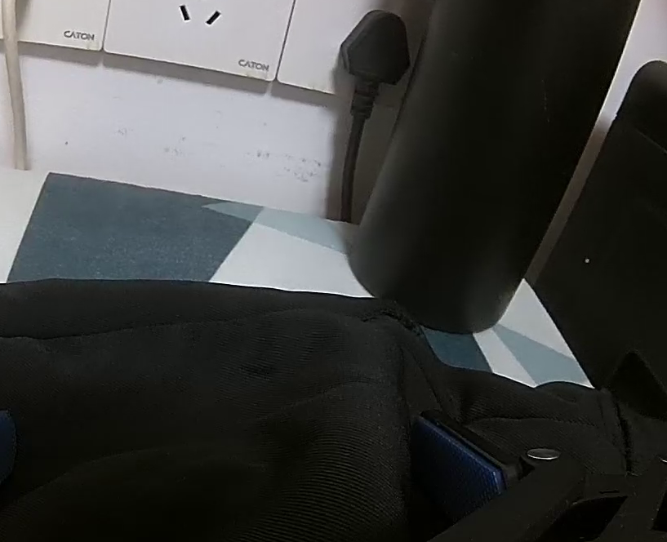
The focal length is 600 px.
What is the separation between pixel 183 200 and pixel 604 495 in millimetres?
257

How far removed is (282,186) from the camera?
33.5 centimetres

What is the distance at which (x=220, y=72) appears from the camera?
29.4cm

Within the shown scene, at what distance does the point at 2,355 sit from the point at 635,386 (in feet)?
0.894

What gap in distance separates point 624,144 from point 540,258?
9.3cm

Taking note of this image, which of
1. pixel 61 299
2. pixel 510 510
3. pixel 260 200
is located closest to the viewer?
pixel 510 510

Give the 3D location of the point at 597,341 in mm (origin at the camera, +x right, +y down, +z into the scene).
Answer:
(142, 36, 305)

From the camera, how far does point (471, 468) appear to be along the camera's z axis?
0.104 m

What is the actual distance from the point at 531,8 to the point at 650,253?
0.460 ft

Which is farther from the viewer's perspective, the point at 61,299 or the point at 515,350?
the point at 515,350

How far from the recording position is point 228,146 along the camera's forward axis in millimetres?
316

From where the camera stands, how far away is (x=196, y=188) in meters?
0.325

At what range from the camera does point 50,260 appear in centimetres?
22.8

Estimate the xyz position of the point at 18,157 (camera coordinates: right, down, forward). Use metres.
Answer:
(-0.163, -0.060, 0.287)

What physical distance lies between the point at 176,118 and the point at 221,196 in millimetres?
51

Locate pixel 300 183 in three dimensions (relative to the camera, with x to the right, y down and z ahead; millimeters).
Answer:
(-17, -48, 337)

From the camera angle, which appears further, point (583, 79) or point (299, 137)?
point (299, 137)

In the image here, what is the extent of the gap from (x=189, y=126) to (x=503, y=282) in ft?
0.571

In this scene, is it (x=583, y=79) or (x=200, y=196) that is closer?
(x=583, y=79)

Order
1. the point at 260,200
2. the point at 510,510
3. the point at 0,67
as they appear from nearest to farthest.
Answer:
the point at 510,510
the point at 0,67
the point at 260,200

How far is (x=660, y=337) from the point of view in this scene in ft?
0.873

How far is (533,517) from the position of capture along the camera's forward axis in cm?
7.6

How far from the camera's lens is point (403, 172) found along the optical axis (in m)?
0.264
